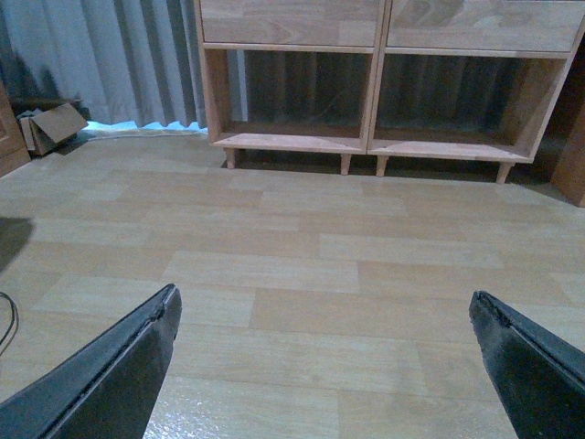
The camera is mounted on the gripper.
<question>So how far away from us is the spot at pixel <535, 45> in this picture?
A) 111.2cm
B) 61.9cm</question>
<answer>A</answer>
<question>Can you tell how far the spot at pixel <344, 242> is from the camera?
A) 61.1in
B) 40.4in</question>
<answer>B</answer>
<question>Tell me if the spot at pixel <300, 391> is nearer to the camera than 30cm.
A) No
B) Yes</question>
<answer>A</answer>
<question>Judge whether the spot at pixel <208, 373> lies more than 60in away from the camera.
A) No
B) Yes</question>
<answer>A</answer>
